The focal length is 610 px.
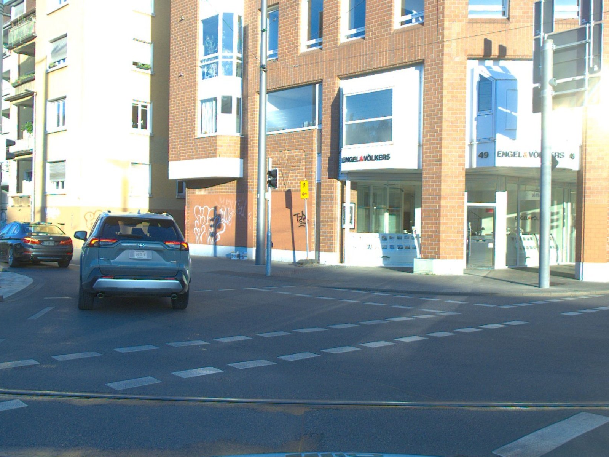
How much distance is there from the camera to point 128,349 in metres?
7.13

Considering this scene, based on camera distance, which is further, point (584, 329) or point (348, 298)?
point (348, 298)

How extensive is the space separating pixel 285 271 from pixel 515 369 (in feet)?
45.1

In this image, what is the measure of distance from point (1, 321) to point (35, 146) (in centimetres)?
3027

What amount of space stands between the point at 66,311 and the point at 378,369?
19.3ft

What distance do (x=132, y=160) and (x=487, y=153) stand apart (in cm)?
2199

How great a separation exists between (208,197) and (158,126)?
402 inches

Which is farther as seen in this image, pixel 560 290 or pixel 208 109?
pixel 208 109

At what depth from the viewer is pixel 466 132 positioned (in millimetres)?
19309

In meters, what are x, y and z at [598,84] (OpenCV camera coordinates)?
(9.12, -4.24, 19.06)

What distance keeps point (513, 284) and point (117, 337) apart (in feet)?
38.4

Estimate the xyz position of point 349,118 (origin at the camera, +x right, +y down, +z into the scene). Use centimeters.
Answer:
(154, -363, 2124)

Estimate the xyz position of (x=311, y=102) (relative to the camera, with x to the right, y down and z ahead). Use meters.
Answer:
(0.30, -5.30, 27.15)

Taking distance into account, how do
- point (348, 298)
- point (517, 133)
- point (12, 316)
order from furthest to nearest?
point (517, 133) > point (348, 298) > point (12, 316)

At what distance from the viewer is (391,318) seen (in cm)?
1028

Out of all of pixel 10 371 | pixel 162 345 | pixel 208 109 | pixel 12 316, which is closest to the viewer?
pixel 10 371

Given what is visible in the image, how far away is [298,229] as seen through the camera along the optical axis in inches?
927

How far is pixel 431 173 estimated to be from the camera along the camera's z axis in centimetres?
1946

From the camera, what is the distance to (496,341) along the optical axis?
8.18 metres

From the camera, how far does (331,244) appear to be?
22345 millimetres

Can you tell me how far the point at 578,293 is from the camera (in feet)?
50.9

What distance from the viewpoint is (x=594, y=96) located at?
746 inches

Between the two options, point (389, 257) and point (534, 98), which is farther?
point (389, 257)
